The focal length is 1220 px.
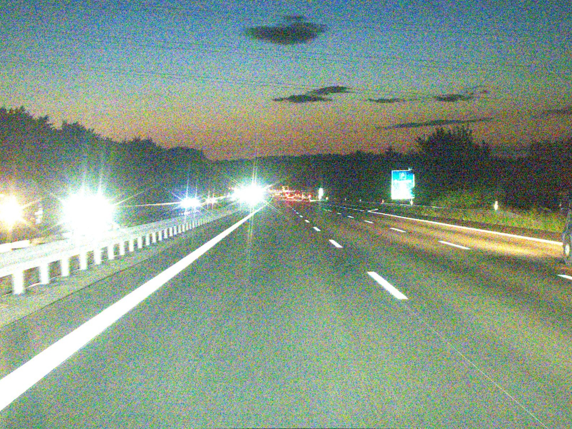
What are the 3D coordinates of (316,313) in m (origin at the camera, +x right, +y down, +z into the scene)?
(0.40, 1.27, 15.83)

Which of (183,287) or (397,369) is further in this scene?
(183,287)

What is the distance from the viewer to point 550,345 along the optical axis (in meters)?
12.8

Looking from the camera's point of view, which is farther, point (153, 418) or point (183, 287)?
point (183, 287)

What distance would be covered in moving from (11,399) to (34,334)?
4.24 metres

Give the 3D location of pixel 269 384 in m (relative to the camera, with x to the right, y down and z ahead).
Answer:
(-0.13, 1.37, 9.93)

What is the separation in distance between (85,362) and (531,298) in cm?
943

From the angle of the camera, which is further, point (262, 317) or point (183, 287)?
point (183, 287)

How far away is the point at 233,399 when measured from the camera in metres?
9.16

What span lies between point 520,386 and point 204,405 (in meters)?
2.75

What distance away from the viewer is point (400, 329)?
46.1ft

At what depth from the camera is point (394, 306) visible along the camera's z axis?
55.7 ft

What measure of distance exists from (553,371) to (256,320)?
4.80 m

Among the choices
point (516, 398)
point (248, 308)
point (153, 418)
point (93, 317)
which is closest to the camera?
point (153, 418)

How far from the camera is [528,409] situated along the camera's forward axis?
8.90m

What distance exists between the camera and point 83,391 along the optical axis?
31.0ft

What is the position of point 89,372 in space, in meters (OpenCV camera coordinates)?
(-1.67, 1.33, 10.40)

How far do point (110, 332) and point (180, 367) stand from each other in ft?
8.89

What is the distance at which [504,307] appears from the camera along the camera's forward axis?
17123mm

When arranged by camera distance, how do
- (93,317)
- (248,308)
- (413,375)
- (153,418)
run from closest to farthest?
(153,418) < (413,375) < (93,317) < (248,308)

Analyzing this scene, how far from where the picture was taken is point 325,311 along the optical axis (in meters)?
16.1

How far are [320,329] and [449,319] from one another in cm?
199

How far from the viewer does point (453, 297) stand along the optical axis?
61.0 feet
